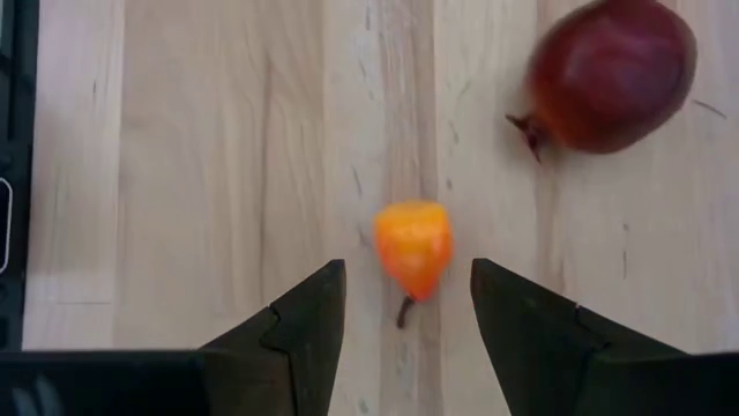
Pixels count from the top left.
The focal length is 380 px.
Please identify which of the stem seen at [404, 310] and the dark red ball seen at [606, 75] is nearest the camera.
Closer: the dark red ball
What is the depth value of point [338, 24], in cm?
I'd say 15.5 cm.
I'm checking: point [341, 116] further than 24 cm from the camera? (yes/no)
No.
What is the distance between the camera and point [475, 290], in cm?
Its depth is about 10.3 cm.
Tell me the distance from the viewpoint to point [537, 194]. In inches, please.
It's about 5.6 in away.
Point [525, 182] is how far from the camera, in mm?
Depth: 143 mm.
